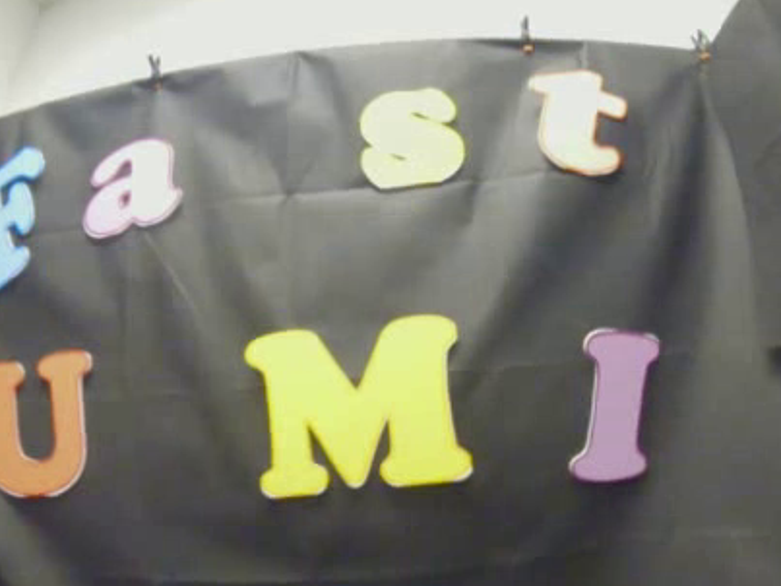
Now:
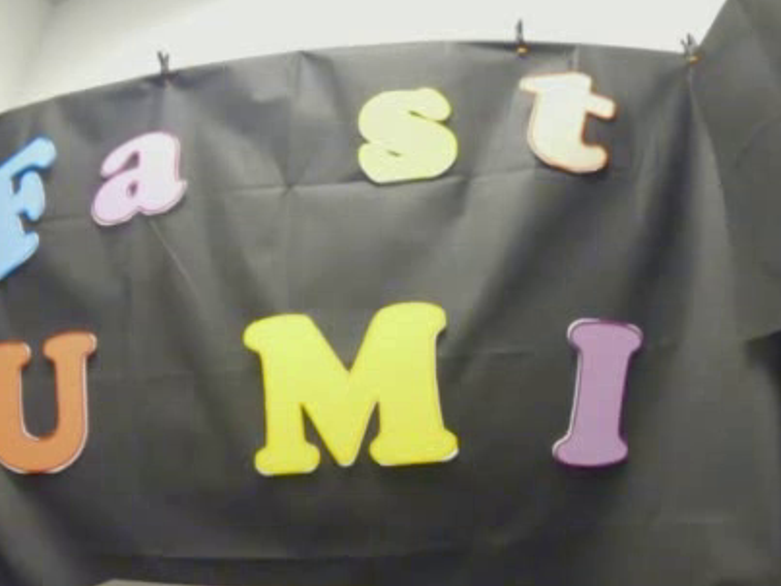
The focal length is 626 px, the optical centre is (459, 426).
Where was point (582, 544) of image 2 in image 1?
[600, 561]
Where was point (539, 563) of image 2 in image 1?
out of view
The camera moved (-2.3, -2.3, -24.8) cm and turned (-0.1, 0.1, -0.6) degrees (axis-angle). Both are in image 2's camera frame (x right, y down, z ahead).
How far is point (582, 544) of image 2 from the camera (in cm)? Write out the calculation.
In image 1: (600, 561)
Lens distortion: too large to triangulate
Estimated depth ≈ 87.1 cm
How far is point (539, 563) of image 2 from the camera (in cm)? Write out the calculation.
In image 1: out of view, so can't triangulate
Estimated depth ≈ 87.0 cm
